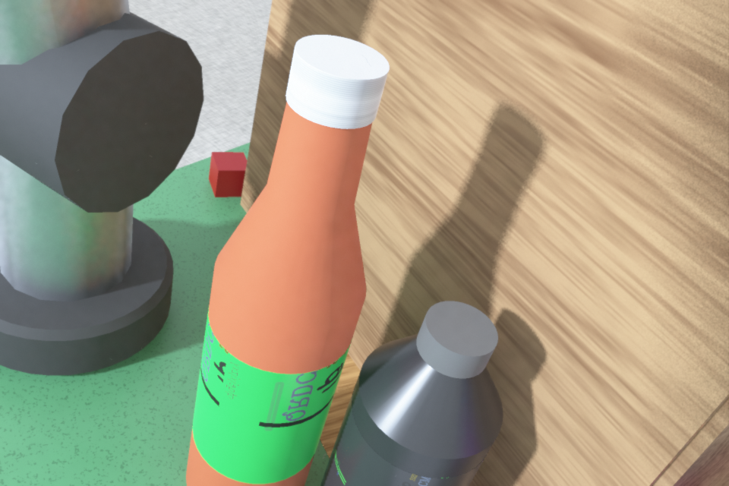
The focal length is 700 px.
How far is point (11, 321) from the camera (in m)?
0.352
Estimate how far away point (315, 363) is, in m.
0.265
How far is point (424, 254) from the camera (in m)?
0.354
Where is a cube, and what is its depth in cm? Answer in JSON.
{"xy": [227, 173], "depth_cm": 51.9}
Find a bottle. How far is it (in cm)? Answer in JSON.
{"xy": [422, 406], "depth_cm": 27.5}
